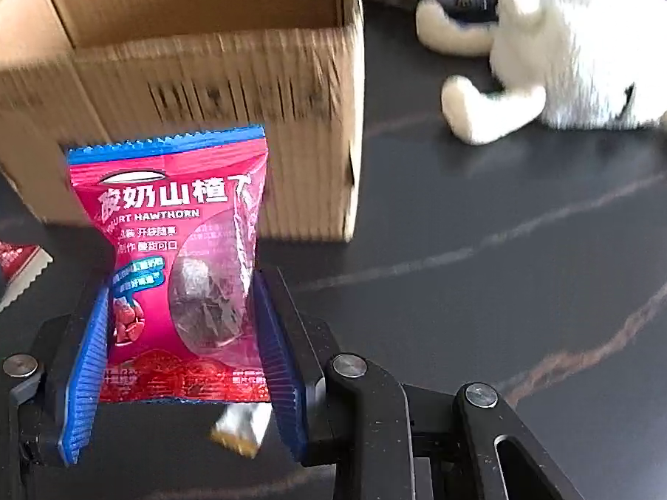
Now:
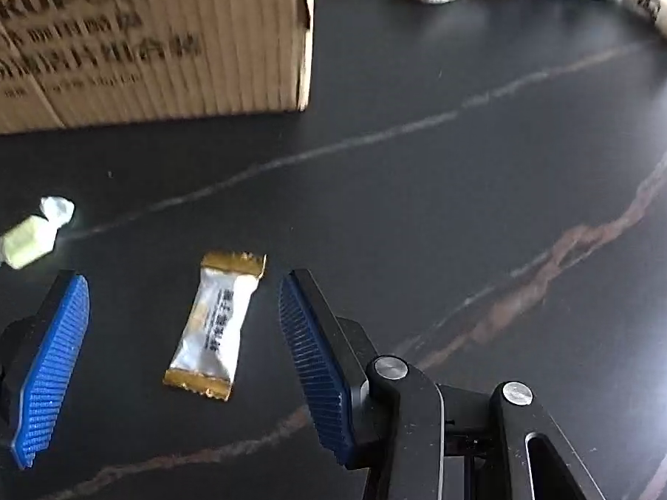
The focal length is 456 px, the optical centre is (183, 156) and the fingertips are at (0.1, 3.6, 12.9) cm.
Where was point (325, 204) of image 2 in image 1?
[351, 321]
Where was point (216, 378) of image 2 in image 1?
[248, 440]
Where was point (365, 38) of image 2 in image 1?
[410, 175]
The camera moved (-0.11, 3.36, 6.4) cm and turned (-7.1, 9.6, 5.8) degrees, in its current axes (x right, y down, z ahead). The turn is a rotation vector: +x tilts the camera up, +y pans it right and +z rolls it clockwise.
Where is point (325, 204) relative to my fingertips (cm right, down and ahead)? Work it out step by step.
Same point in image 1: (351, 321)
Lens distortion: too large to triangulate
Depth ≈ 19.6 cm
Right of the camera ≈ 6.3 cm
Down from the camera ≈ 2.2 cm
From the fingertips = (right, down, depth) − fingertips = (6.3, 2.2, 19.6) − (0.1, 3.6, 12.9) = (6.2, -1.4, 6.7) cm
Between the fingers? no
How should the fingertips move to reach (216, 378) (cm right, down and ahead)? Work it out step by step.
Same point in image 1: (248, 440)
Lens distortion: too large to triangulate
Depth ≈ 15.3 cm
Right of the camera ≈ 1.2 cm
Down from the camera ≈ 8.1 cm
From the fingertips = (right, down, depth) − fingertips = (1.2, 8.1, 15.3) − (0.1, 3.6, 12.9) = (1.1, 4.5, 2.4) cm
Between the fingers? no
